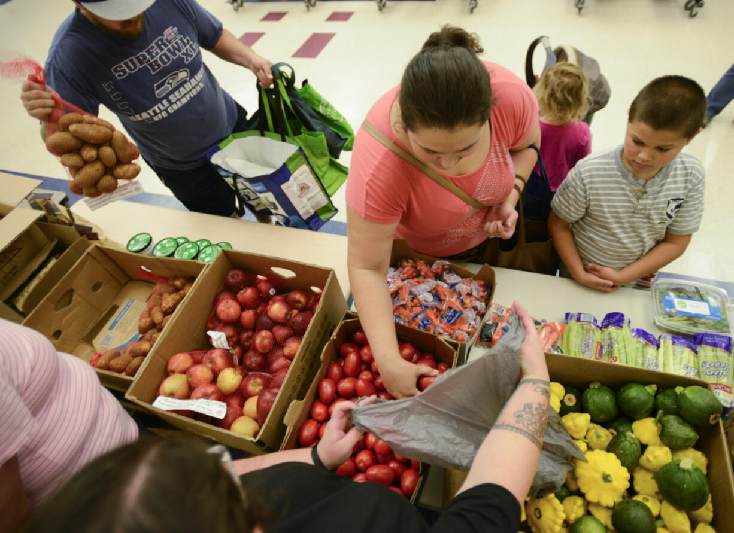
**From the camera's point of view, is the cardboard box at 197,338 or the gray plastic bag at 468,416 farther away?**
cardboard box

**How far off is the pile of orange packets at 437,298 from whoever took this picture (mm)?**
1017

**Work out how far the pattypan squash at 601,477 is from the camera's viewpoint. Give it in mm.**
770

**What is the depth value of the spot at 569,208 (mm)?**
1055

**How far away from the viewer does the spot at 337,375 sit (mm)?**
960

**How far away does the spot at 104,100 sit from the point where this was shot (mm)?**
1098

